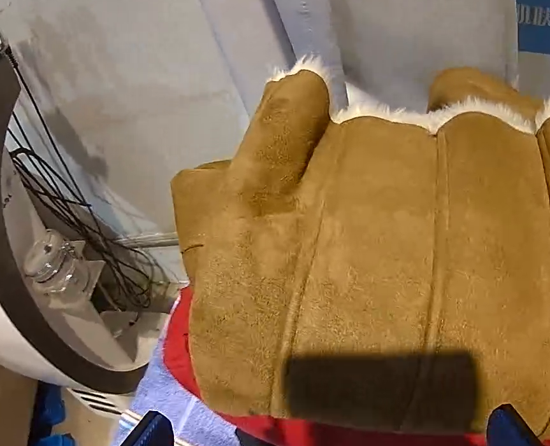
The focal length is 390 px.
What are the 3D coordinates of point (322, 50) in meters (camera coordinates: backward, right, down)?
(-0.404, 0.045, -0.194)

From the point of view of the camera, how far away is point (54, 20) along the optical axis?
693mm

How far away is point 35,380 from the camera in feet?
3.667

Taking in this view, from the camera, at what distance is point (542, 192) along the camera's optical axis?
0.191 m

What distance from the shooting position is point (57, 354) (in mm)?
736

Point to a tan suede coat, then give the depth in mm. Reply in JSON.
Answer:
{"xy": [459, 264], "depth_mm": 177}

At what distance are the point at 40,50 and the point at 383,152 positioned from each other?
2.994 ft

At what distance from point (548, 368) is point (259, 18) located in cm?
48.2

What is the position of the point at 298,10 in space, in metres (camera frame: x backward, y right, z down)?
(-0.372, 0.016, -0.227)

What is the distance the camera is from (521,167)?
206 mm

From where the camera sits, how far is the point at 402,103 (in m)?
0.458

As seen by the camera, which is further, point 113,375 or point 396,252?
point 113,375

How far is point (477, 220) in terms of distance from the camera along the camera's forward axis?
0.190m

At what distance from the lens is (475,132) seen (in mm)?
231

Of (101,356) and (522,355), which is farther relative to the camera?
(101,356)

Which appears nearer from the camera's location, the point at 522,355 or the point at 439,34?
the point at 522,355

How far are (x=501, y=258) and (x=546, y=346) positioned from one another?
5.0 cm

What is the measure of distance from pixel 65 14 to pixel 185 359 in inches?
31.73
